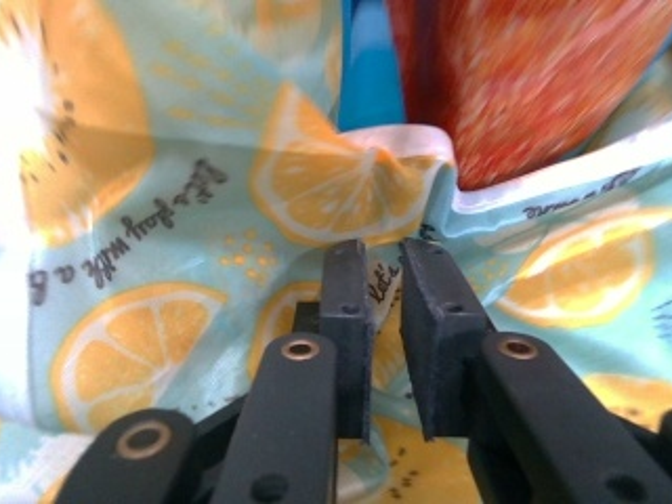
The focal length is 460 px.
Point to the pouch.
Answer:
(523,72)

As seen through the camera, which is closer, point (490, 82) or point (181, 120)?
point (181, 120)

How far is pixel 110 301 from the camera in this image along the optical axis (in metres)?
0.094

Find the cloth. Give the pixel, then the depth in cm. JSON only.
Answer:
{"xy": [152, 211], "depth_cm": 9.1}

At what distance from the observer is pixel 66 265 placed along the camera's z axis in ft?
0.301

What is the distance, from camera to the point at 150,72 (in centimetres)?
8.2

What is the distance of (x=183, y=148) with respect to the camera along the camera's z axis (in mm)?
88

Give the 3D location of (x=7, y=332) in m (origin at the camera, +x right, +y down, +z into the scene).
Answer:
(-0.067, 0.016, 0.092)

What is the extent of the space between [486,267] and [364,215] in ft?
0.113

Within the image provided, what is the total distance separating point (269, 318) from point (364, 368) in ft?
0.104

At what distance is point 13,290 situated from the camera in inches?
3.62

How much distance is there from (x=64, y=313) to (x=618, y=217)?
124mm

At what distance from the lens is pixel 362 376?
3.08 inches

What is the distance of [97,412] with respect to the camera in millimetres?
91

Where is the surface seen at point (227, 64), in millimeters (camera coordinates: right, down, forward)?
(-20, -34, 83)

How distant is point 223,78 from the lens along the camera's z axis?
3.30 inches
